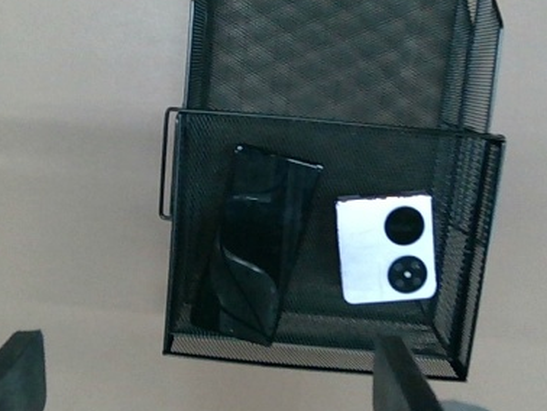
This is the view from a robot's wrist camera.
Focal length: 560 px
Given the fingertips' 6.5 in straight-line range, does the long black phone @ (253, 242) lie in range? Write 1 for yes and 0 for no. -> 0
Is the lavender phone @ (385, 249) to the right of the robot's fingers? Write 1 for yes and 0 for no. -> 1
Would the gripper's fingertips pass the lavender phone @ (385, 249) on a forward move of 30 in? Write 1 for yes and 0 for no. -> 1
